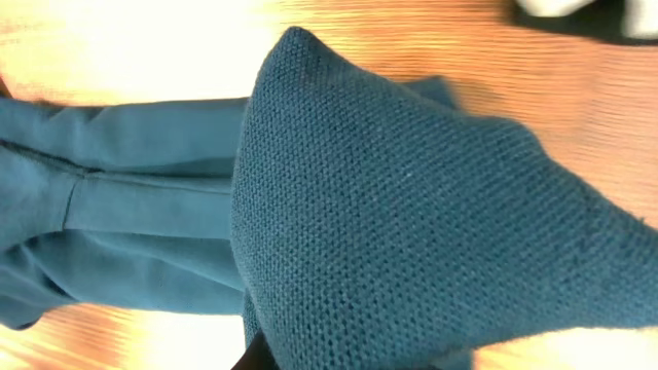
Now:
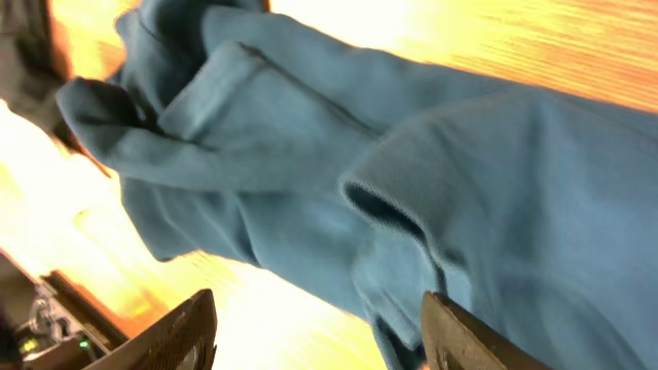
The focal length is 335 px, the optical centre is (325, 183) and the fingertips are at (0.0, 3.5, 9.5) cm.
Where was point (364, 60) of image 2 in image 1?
[65, 118]
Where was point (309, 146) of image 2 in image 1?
[38, 196]
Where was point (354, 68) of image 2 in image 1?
[61, 126]
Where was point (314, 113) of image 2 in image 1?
[36, 170]
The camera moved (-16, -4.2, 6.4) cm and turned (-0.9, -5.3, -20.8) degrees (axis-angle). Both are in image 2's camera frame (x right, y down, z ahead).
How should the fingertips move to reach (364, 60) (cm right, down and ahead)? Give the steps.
Match in image 1: (65, 118)
Lens distortion: small
With the camera's turn undone = (65, 118) rotated by (0.9, 5.3, 20.8) degrees = (147, 39)
Shift in x = 147 - 364 = -217 px
Pixels from centre = 147 - 325 = -178 px
Depth = (focal length · move right - pixels from centre · move ahead) / shift = (335 · (-16) - (-178) · 6.4) / (-217) = (-5360 - (-1139.2)) / (-217) = -4220.8 / (-217) = 19.5 cm
Right of the camera = (x - centre x) · depth / focal length = (364 - 325) · 19.5 / 335 = 2.3 cm
Down from the camera = (y - centre y) · depth / focal length = (60 - 183) · 19.5 / 335 = -7.2 cm
From the fingertips = (right, down, depth) - fingertips = (2.3, -7.2, 19.5) - (0.0, 3.5, 9.5) = (2.3, -10.7, 10.0) cm
Between the fingers? no
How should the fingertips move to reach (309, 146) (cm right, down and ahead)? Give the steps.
Match in image 1: (38, 196)
Lens distortion: small
With the camera's turn undone = (38, 196) rotated by (0.9, 5.3, 20.8) degrees = (101, 100)
Shift in x = 101 - 309 = -208 px
Pixels from centre = 101 - 325 = -224 px
Depth = (focal length · move right - pixels from centre · move ahead) / shift = (335 · (-16) - (-224) · 6.4) / (-208) = (-5360 - (-1433.6)) / (-208) = -3926.4 / (-208) = 18.9 cm
Right of the camera = (x - centre x) · depth / focal length = (309 - 325) · 18.9 / 335 = -0.9 cm
Down from the camera = (y - centre y) · depth / focal length = (146 - 183) · 18.9 / 335 = -2.1 cm
From the fingertips = (right, down, depth) - fingertips = (-0.9, -2.1, 18.9) - (0.0, 3.5, 9.5) = (-0.9, -5.6, 9.4) cm
Between the fingers? no
